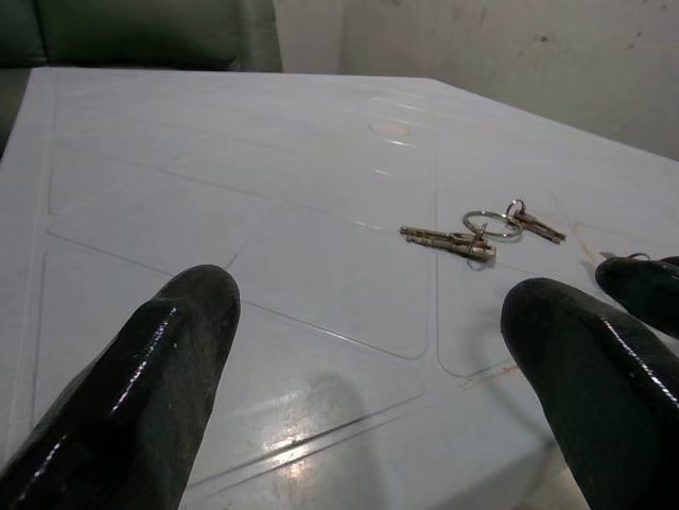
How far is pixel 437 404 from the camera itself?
0.163 metres

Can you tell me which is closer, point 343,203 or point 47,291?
point 47,291

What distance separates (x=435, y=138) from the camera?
524 mm

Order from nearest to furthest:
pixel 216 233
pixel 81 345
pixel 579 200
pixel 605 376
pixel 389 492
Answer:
pixel 605 376 → pixel 389 492 → pixel 81 345 → pixel 216 233 → pixel 579 200

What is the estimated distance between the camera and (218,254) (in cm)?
24.1

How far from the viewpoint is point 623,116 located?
93.0 centimetres

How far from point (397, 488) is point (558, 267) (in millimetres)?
192

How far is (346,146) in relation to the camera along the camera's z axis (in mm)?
457

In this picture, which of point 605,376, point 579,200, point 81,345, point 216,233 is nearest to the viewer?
point 605,376

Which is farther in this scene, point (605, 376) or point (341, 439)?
point (341, 439)

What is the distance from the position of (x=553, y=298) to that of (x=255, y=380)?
0.116m

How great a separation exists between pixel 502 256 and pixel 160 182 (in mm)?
251

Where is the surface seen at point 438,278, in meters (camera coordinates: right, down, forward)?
(0.054, 0.015, 0.243)

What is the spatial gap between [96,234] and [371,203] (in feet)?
0.605

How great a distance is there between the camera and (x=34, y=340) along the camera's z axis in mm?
169

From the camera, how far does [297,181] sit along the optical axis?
352 mm

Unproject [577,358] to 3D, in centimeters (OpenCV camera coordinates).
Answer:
(4.1, 1.9, 7.6)

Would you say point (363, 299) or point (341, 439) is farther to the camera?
point (363, 299)

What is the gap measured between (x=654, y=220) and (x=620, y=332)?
1.193 feet

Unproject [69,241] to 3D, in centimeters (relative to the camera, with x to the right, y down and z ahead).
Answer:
(-15.3, -0.6, 23.8)

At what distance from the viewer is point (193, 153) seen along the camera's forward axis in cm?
38.7

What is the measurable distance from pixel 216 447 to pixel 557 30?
120.2 centimetres

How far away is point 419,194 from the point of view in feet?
1.156
